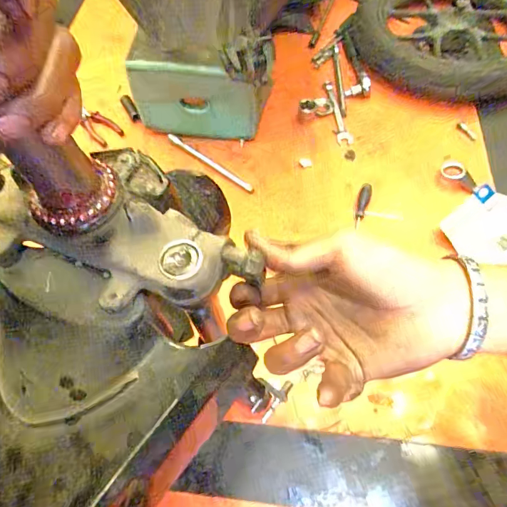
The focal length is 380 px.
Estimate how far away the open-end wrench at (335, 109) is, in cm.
91.4
